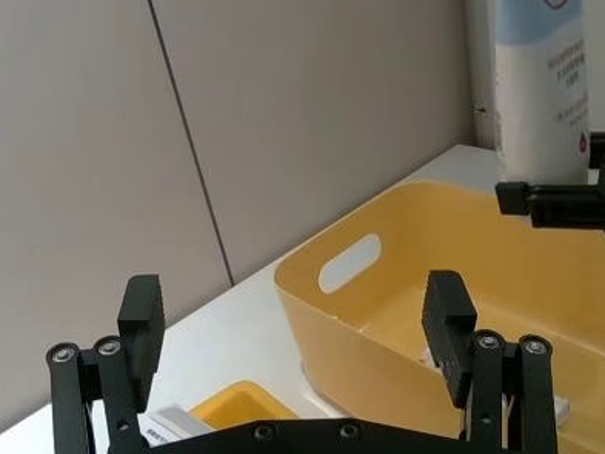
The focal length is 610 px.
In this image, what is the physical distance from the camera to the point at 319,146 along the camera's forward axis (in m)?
0.760

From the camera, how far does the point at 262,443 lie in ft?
0.398

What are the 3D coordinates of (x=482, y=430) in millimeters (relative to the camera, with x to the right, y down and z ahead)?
(41, 47, 141)

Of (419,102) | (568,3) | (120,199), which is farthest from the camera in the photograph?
(419,102)

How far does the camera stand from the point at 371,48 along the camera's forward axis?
75.3 centimetres

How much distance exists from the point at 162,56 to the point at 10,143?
16.2 cm

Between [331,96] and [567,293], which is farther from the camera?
[331,96]

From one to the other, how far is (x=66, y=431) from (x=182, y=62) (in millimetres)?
491

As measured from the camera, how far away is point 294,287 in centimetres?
51.7

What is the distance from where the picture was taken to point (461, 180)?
2.740 feet

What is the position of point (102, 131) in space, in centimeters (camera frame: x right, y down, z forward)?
(-18.2, -8.7, 54.0)

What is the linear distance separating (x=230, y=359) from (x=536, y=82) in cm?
41.1

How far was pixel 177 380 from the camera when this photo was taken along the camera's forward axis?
58.2cm

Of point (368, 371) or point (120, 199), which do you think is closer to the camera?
point (368, 371)

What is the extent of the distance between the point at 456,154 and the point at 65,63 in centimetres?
59.4

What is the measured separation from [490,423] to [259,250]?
0.605m

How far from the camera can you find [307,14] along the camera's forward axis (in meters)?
0.667

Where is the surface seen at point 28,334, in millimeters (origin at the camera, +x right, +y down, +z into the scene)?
(-251, 99, 542)

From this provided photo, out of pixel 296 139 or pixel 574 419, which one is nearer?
pixel 574 419

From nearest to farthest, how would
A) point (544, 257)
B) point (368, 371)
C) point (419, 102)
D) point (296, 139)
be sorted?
1. point (368, 371)
2. point (544, 257)
3. point (296, 139)
4. point (419, 102)

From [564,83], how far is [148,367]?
24.0 centimetres

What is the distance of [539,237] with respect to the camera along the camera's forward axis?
50.5 centimetres

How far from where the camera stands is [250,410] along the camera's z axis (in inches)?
17.13
